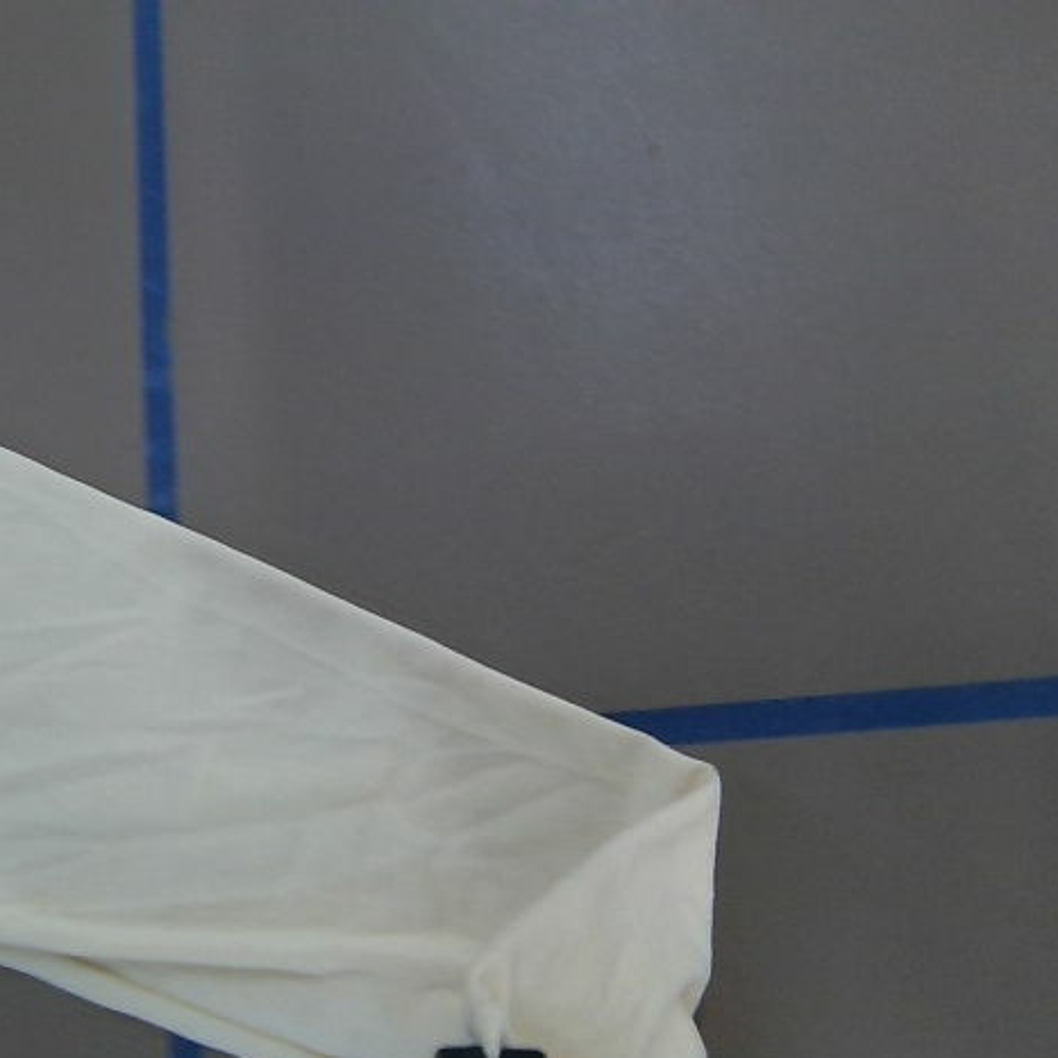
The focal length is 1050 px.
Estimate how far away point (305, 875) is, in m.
0.290
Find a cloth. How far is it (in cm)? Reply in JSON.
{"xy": [153, 777], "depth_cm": 30.3}
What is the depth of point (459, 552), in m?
0.306
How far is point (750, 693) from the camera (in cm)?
28.4
